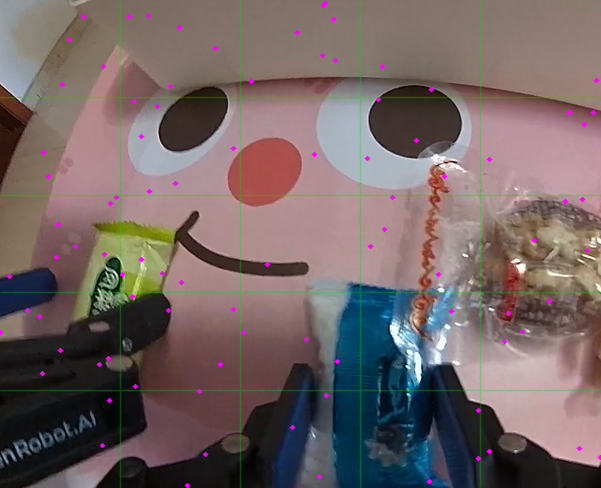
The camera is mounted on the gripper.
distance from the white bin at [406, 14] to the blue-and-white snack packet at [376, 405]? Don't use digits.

thirteen centimetres

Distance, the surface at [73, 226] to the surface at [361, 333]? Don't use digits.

seventeen centimetres

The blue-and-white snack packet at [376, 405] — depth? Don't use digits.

ten centimetres

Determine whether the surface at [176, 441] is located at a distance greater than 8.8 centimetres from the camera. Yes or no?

yes

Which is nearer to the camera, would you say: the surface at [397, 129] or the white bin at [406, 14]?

the white bin at [406, 14]

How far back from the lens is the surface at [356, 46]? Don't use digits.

thirteen centimetres

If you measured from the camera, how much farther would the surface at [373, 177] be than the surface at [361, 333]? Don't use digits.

four centimetres

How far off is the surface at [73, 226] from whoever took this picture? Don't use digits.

eighteen centimetres

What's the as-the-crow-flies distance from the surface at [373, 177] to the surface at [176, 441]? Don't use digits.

thirteen centimetres

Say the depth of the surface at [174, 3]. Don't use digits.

twelve centimetres

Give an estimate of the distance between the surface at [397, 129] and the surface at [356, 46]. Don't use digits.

four centimetres

